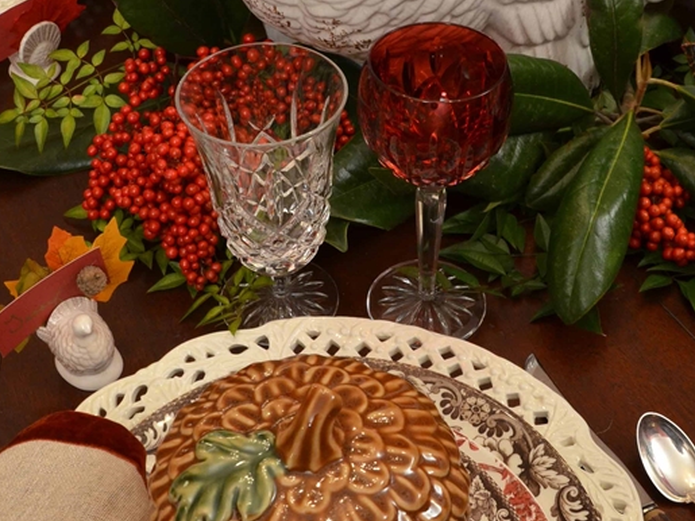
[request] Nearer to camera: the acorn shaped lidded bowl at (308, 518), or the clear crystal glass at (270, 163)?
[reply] acorn shaped lidded bowl
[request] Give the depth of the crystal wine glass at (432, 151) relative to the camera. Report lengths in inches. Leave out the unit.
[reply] 28.4
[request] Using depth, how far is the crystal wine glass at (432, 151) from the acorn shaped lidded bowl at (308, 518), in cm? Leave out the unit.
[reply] 24.2
